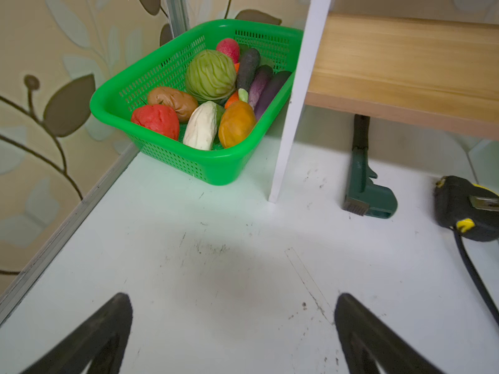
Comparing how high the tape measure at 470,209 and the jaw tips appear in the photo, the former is higher.
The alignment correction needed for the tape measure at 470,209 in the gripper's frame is 29 centimetres right and 5 centimetres down.
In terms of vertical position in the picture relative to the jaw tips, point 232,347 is further down.
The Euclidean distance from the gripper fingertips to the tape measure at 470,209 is 33 centimetres.
